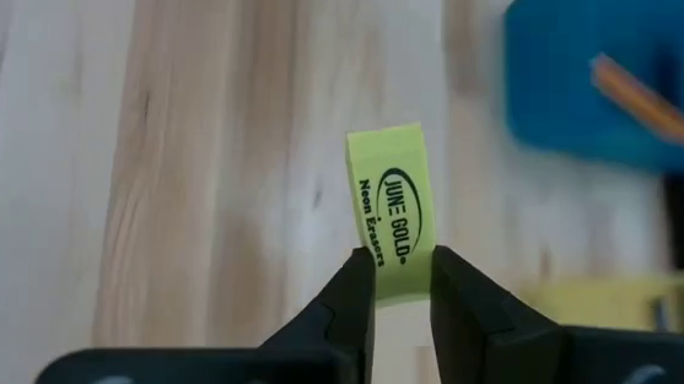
Estimate the true distance between the surface at (307, 4) and the surface at (107, 198). Measure in m.
=> I get 0.143 m.
How much further from the lens than the surface at (107, 198) is the surface at (291, 104) (m)?
=> 0.040 m, approximately.
I'm trying to figure out if the surface at (307, 4) or the surface at (467, 23) is closer to the camera. Which?
=> It looks like the surface at (307, 4) is nearer.
Please verify whether the lens is less than 0.4 m from the surface at (314, 158). Return a boolean.
=> True
the depth at the surface at (682, 57) (m)?
=> 0.328 m, roughly.
